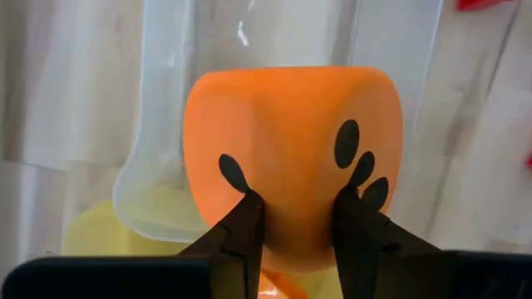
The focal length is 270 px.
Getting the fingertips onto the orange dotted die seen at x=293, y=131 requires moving 0.3 cm to the left, 3.3 cm up and 1.8 cm back.
